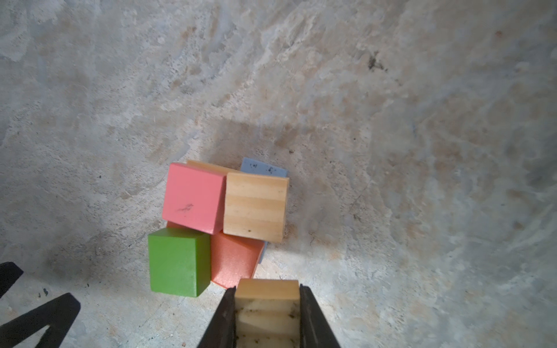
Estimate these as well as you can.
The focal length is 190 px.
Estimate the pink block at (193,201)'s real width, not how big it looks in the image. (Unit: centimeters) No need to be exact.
3
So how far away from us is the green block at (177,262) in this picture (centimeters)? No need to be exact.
10
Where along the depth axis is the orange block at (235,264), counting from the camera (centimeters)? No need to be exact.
11
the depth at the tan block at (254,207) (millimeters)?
95
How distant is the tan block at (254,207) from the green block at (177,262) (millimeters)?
50
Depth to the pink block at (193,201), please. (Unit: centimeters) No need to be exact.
10
